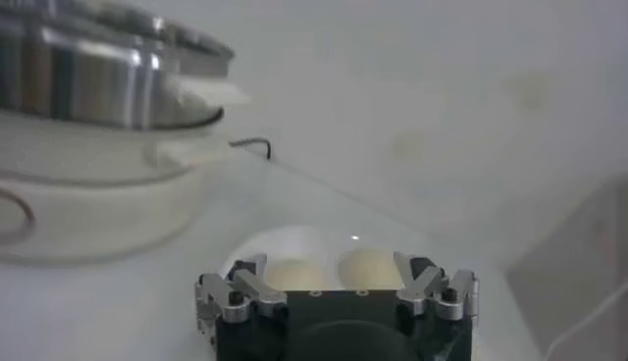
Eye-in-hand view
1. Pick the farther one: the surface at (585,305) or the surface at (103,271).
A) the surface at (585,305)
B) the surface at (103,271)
A
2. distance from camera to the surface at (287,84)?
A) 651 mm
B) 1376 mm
A
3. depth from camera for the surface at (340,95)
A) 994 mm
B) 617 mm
B
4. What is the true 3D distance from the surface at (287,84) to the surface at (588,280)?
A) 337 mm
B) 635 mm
B
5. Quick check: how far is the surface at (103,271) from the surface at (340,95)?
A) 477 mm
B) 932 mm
A
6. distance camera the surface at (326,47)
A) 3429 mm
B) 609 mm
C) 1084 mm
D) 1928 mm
B
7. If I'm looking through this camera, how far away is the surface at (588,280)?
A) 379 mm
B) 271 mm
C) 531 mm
C
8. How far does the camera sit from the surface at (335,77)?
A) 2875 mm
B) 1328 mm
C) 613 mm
C
